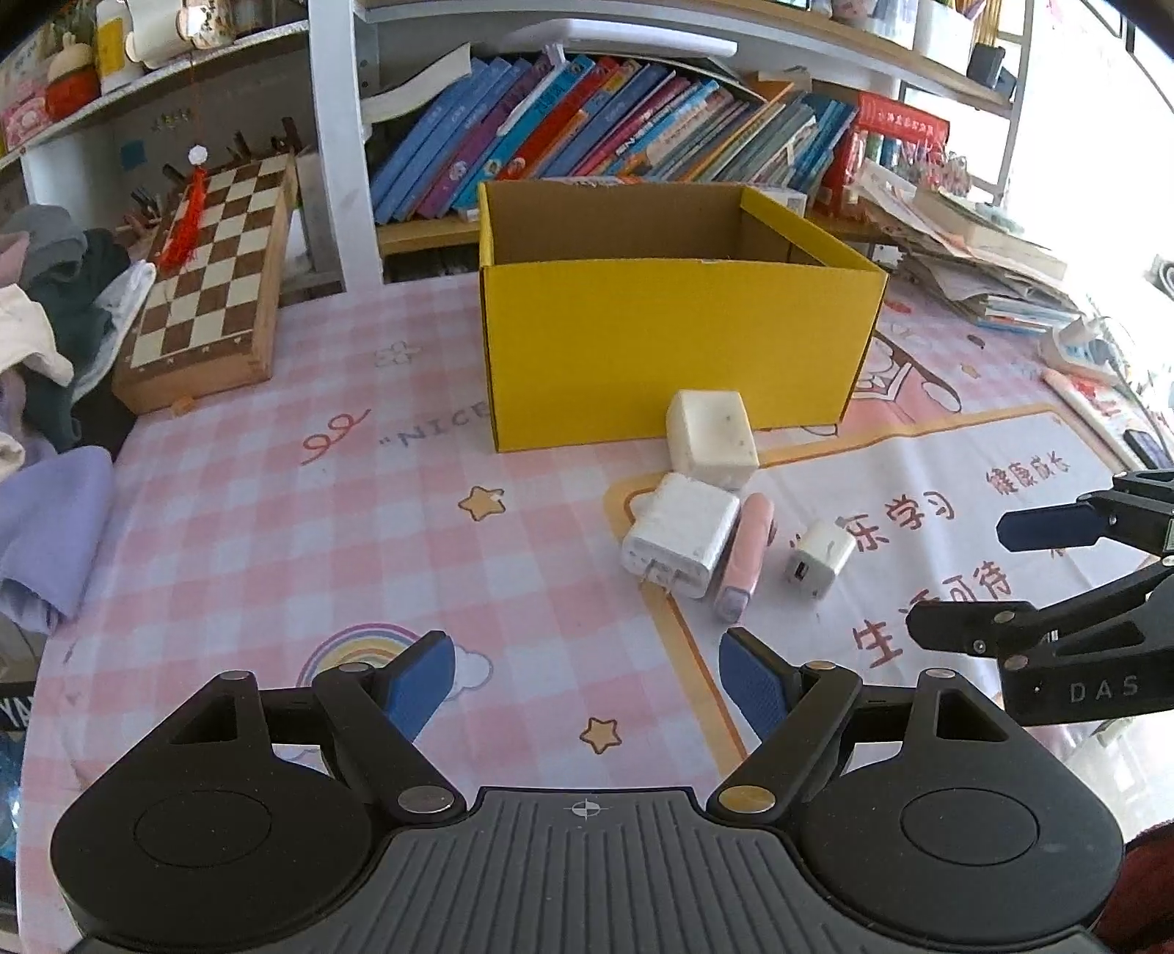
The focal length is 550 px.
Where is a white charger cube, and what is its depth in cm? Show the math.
Position in the image: (711, 439)
Edges: (668, 441), (753, 441)
Size in pixels = 753 − 668 = 85 px
Real size ≈ 4.8 cm
Distance = focal length × real size / size in pixels = 550 × 4.8 / 85 = 31.1 cm
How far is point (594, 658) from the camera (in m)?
0.232
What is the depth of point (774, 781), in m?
0.062
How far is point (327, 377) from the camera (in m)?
0.383
